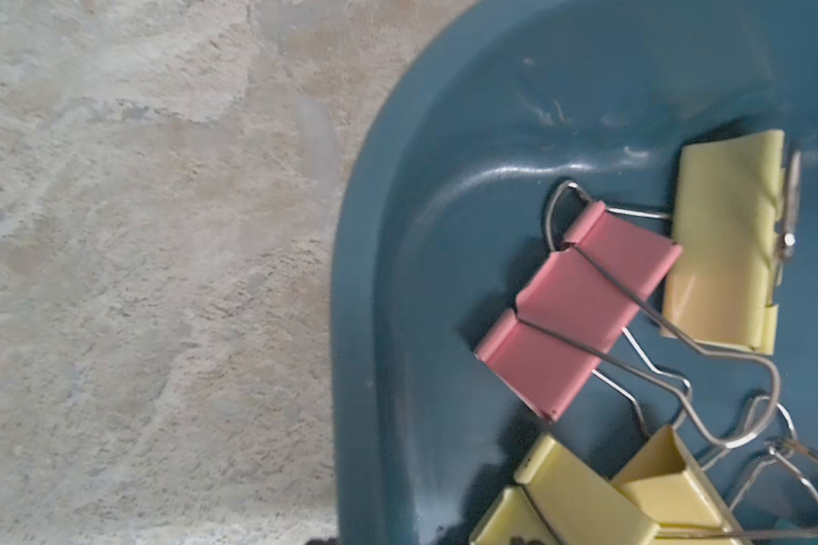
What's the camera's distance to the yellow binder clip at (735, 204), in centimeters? About 12.6 centimeters
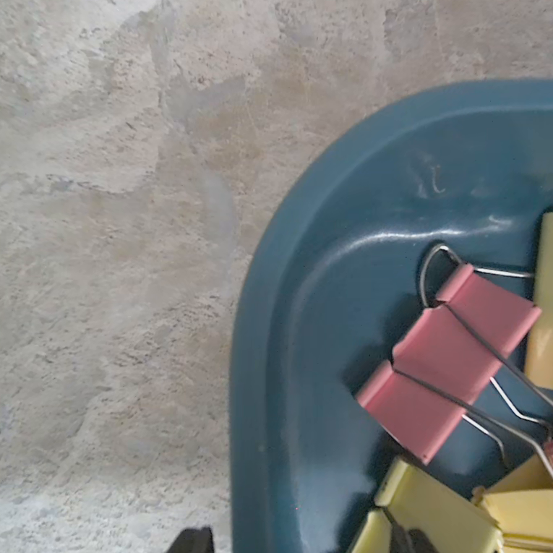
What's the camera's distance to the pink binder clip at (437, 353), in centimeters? About 13.4 centimeters
